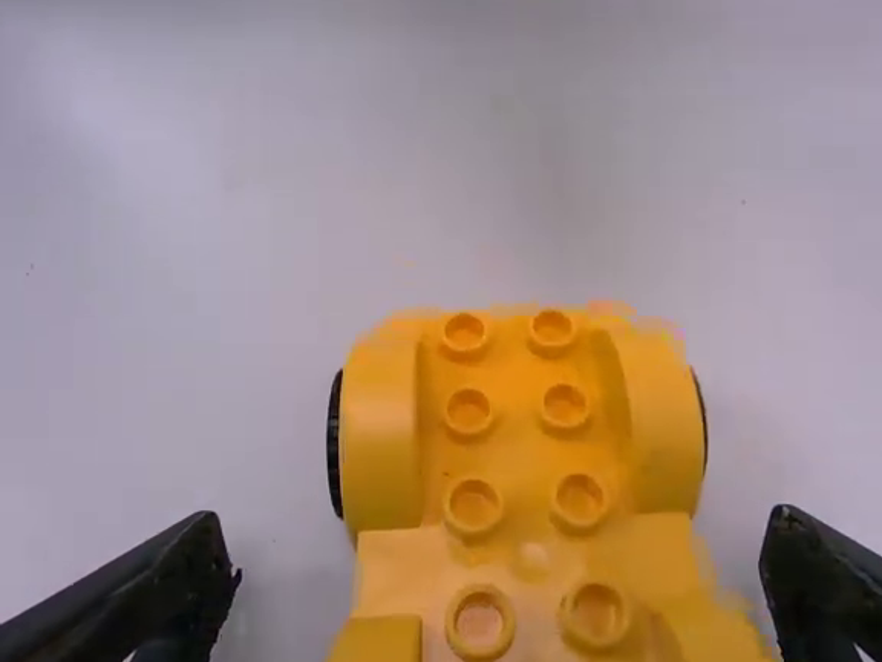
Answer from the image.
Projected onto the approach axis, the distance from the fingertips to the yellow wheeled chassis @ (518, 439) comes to 11 mm.
